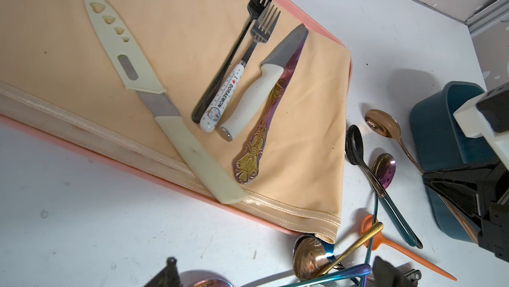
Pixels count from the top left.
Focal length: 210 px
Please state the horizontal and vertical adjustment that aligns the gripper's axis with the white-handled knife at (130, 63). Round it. left 0.13 meters, then up 0.07 meters
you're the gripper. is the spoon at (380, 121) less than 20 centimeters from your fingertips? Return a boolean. false
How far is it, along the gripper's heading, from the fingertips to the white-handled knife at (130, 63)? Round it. 0.14 meters
